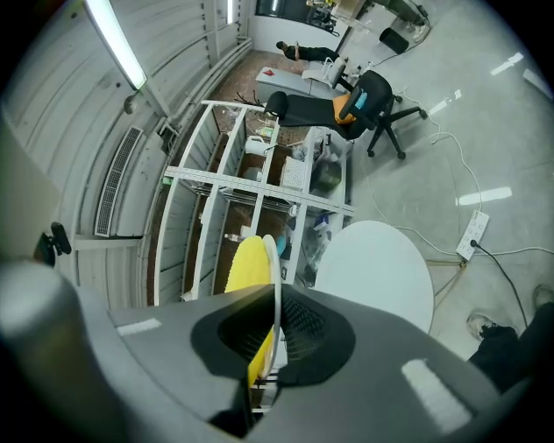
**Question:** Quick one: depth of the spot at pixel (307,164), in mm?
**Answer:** From the lens, the spot at pixel (307,164) is about 1285 mm away.

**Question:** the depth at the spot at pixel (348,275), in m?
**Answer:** The spot at pixel (348,275) is at a depth of 0.413 m.

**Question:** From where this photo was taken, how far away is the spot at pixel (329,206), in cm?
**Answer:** The depth of the spot at pixel (329,206) is 125.6 cm.

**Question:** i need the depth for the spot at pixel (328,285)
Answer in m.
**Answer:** The spot at pixel (328,285) sits 0.514 m from the camera.

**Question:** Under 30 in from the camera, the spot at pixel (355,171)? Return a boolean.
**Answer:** false

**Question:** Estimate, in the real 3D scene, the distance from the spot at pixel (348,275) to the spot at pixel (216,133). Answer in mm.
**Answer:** The distance of the spot at pixel (348,275) from the spot at pixel (216,133) is about 2182 mm.

